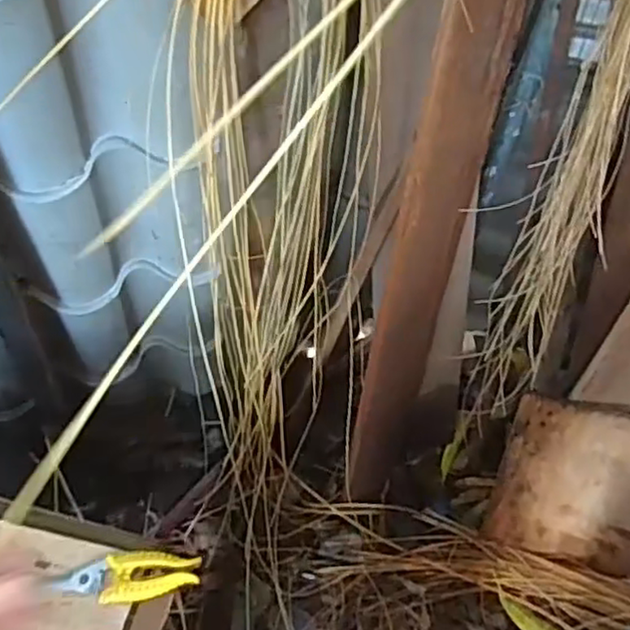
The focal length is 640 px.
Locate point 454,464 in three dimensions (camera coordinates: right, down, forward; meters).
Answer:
(0.322, 0.336, 1.588)

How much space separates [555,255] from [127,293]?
28.97 inches

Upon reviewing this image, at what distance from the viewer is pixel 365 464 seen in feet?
4.801

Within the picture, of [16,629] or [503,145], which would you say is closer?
[16,629]

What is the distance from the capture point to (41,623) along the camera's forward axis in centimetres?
70.0

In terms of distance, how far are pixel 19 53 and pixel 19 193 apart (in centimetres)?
21.8

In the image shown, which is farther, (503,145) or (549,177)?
(503,145)

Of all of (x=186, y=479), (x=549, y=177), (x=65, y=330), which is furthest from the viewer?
(x=186, y=479)

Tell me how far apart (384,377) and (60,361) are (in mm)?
615

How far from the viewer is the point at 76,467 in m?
1.425

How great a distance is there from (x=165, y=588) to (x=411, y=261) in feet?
1.943

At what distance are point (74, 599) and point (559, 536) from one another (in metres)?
1.057

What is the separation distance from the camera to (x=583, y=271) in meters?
1.195

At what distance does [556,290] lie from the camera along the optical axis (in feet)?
3.593

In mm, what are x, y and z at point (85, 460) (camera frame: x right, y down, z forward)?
(-501, 306, 1447)

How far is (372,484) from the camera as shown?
5.063ft

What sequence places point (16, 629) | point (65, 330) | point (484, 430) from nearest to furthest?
point (16, 629), point (65, 330), point (484, 430)

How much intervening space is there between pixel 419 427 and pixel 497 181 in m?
0.646

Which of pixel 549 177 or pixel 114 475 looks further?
pixel 114 475

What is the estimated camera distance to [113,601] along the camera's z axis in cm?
70.5

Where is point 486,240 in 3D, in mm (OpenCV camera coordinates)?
(383, -175, 1448)

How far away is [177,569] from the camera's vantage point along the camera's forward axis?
0.714 metres

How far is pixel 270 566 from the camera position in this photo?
1390mm
